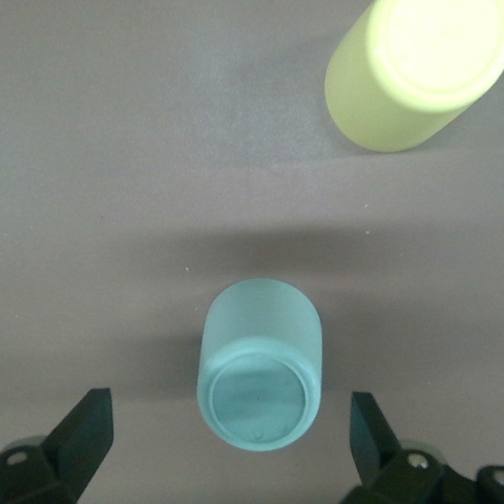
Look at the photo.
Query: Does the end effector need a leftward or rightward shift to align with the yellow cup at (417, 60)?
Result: Right!
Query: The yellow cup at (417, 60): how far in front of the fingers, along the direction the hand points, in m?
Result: Around 0.007 m forward.
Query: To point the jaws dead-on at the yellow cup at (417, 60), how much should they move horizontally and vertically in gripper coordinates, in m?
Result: You'd move 0.071 m right and 0.135 m up.
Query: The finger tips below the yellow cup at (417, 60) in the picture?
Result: Yes.
